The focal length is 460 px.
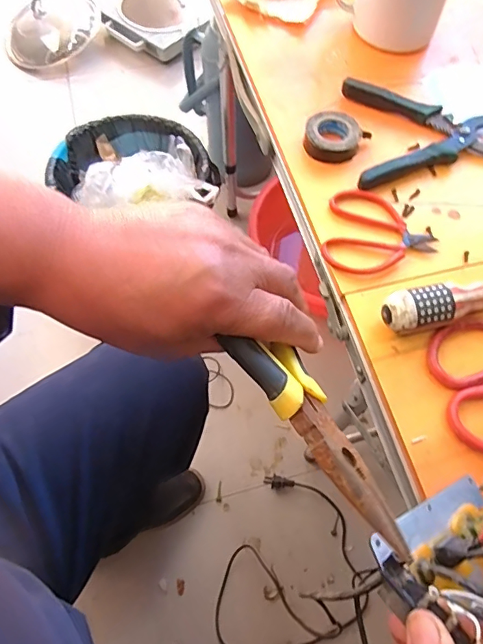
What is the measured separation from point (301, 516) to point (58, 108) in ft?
4.21

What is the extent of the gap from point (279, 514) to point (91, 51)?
1291 millimetres

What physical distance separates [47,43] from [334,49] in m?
1.08

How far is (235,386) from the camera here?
0.92 meters

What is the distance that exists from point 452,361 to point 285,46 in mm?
415

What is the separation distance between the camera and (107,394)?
0.45 meters

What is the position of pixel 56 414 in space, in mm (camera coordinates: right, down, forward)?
(-170, 87, 434)

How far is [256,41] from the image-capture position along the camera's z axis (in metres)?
0.55

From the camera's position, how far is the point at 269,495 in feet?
2.67

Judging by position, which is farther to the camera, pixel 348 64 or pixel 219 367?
pixel 219 367

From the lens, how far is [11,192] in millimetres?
221

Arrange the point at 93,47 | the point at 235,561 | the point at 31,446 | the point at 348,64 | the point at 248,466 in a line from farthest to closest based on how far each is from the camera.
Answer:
the point at 93,47, the point at 248,466, the point at 235,561, the point at 348,64, the point at 31,446

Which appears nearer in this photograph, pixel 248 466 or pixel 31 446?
pixel 31 446

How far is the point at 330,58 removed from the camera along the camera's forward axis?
54.0 cm

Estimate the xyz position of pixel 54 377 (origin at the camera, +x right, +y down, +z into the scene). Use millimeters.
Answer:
(-187, 57, 476)

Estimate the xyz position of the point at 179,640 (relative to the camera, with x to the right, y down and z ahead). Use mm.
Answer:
(-97, 503, 716)

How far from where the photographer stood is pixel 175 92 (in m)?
1.35

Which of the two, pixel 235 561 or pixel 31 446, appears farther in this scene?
pixel 235 561

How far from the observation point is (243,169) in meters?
1.09

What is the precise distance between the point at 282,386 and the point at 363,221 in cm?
24.1

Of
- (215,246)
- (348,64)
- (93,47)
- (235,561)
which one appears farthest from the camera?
(93,47)

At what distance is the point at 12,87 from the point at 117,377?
4.038ft

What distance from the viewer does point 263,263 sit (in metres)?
0.25
